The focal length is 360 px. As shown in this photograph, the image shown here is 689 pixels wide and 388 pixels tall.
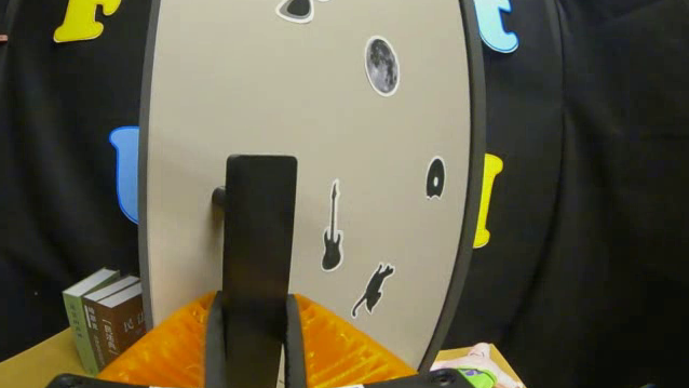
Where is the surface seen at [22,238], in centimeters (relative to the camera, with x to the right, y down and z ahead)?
(-88.0, 19.5, 65.8)

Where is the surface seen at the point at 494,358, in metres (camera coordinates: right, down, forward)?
(0.159, 0.185, 0.285)

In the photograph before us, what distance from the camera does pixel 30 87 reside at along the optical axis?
611 millimetres

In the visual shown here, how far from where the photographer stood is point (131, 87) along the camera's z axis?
670mm

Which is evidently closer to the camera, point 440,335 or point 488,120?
point 440,335

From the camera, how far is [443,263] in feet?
0.52

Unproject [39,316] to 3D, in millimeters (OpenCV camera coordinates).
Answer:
(-792, 446, 631)

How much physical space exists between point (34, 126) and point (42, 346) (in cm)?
80.6

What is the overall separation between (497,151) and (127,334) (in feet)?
1.23

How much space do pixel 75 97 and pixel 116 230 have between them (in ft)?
1.35

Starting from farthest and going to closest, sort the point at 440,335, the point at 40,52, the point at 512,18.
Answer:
the point at 40,52 > the point at 512,18 > the point at 440,335

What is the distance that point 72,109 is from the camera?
25.52 inches

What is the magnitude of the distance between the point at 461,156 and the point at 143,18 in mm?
881

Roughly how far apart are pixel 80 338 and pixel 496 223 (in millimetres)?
401

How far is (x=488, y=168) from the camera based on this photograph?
0.34 metres

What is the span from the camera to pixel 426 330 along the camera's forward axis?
0.16 meters

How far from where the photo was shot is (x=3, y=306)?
1.891 feet

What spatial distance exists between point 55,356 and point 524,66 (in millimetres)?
554

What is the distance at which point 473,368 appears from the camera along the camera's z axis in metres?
0.24

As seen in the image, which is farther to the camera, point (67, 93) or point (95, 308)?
point (67, 93)

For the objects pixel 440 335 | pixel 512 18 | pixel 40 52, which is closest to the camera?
pixel 440 335

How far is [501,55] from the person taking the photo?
12.59 inches

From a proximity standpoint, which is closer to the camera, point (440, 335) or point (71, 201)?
point (440, 335)
